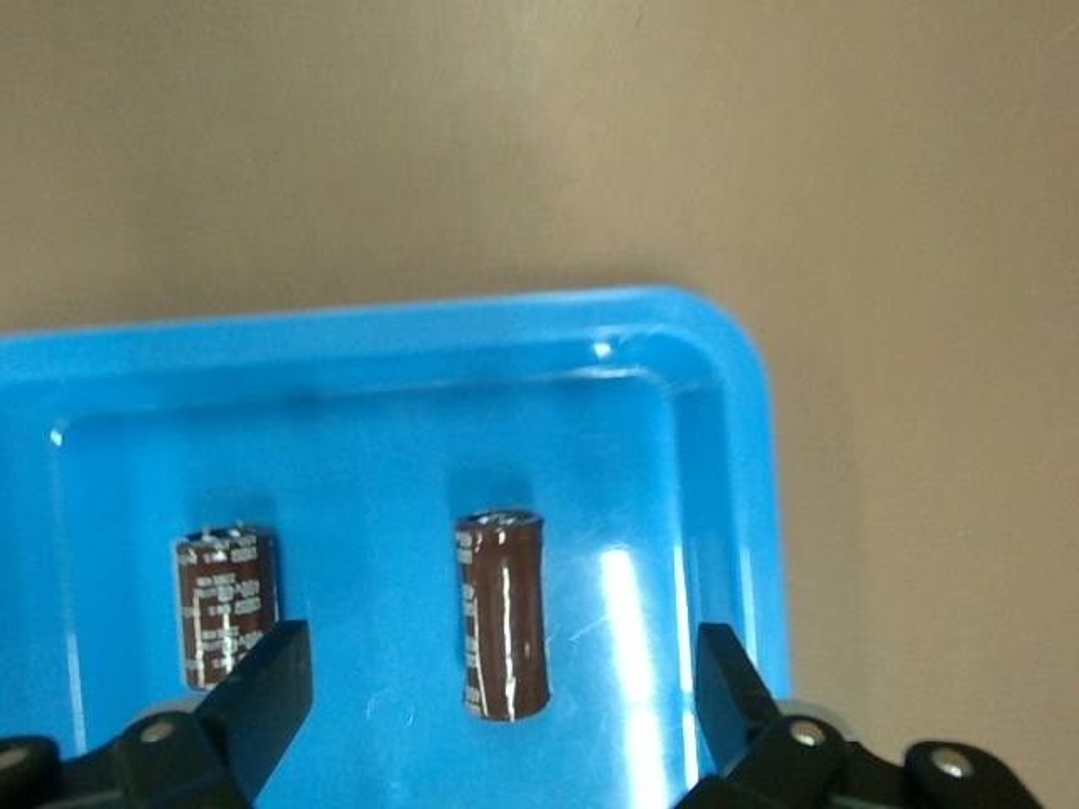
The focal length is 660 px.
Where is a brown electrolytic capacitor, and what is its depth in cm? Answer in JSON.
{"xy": [504, 616], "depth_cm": 19.7}
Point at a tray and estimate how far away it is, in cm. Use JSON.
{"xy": [424, 329], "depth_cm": 19.5}
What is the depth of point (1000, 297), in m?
0.235
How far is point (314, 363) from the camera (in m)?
0.199
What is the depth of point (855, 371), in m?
0.234
